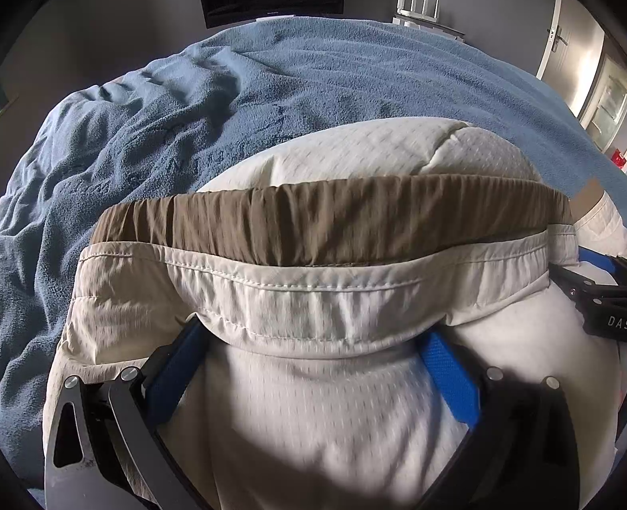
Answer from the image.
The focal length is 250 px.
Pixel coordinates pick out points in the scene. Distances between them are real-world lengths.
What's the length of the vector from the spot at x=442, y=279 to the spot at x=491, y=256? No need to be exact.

1 in

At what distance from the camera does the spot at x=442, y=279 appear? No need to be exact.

3 in

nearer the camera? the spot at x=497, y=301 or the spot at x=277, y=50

the spot at x=497, y=301

